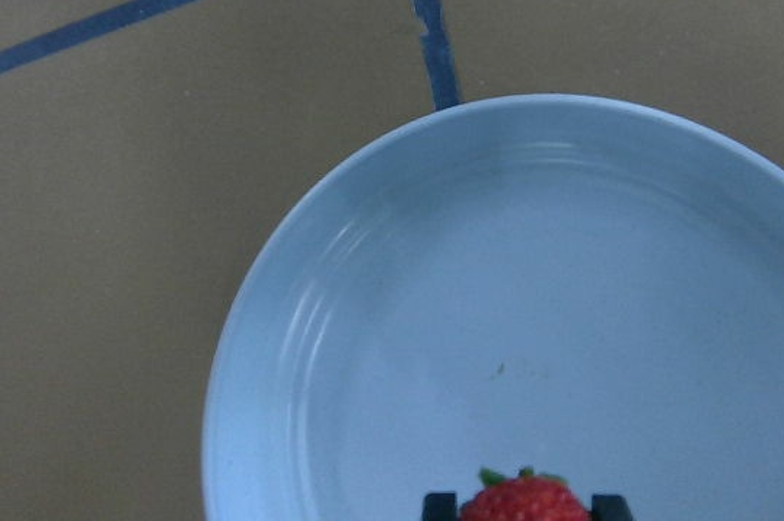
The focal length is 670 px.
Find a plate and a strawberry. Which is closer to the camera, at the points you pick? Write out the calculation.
Plate: at (577, 287), depth ≈ 19.9 cm
Strawberry: at (526, 498), depth ≈ 14.2 cm
Depths: 14.2 < 19.9
Closer to the camera: strawberry
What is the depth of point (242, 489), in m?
0.207
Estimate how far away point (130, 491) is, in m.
0.241
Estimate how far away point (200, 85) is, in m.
0.252
